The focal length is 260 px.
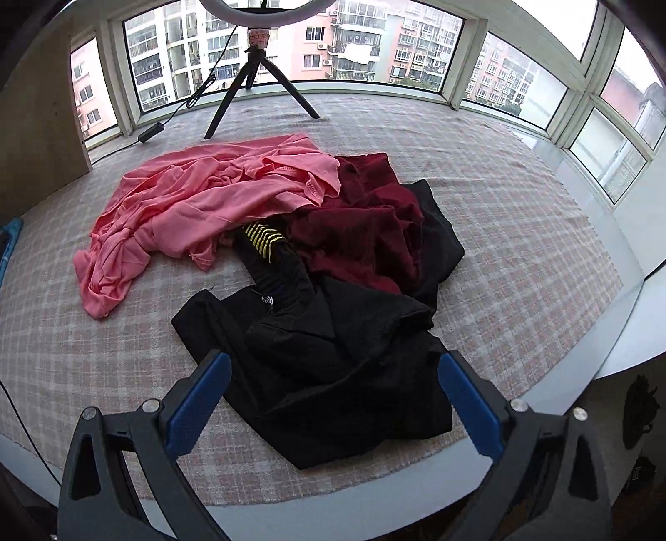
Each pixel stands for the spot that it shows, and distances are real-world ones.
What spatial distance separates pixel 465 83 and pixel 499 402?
0.838 m

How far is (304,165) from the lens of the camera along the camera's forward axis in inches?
10.71

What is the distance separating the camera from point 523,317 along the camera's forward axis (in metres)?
0.262

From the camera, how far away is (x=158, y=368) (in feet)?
0.636

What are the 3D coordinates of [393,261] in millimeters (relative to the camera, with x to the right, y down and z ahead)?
(51, -15, 218)

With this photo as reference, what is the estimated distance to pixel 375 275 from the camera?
21.2cm

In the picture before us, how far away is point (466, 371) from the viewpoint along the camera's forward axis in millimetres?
85

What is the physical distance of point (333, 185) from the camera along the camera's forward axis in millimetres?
271

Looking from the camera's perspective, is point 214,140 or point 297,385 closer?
point 297,385

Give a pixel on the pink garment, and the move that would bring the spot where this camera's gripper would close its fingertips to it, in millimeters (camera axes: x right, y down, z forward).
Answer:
(199, 209), offset (-150, -114, 120)

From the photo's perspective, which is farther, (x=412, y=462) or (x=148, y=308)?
(x=148, y=308)

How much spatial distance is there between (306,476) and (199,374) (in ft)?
0.516

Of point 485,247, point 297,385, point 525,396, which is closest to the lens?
point 297,385

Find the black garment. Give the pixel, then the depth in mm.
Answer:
(334, 333), 178 mm

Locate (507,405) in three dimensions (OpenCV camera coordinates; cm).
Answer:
(5.8, 4.2, 6.3)

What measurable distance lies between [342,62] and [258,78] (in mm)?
219

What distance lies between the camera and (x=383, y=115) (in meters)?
0.479

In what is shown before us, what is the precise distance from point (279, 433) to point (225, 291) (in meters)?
0.146

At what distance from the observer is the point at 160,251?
0.841 ft
